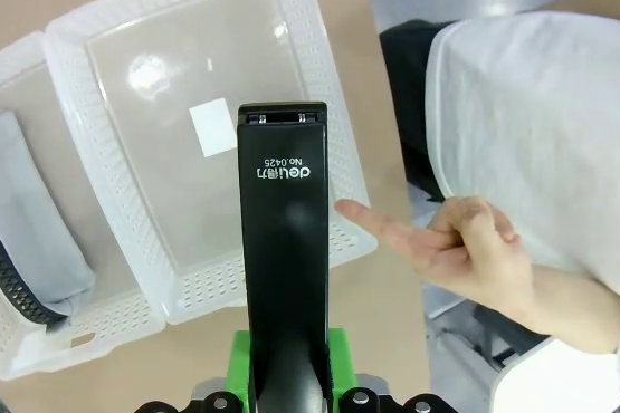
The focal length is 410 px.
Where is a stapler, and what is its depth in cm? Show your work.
Position in the image: (285, 246)
Opposite edges: (245, 266), (328, 263)
Apparent size = sqrt((328 - 245)**2 + (266 - 263)**2) = 83 px
Real size ~ 2.5 cm
Depth = focal length * real size / apparent size = 410 * 2.5 / 83 = 12.3 cm
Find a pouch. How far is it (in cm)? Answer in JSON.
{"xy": [26, 217], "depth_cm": 34.1}
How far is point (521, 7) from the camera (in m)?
1.283
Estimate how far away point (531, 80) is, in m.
0.356
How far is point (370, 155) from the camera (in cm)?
42.1
